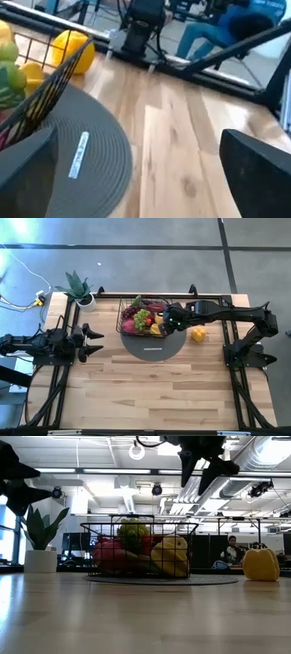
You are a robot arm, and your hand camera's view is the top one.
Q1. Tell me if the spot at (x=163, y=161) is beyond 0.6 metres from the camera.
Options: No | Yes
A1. No

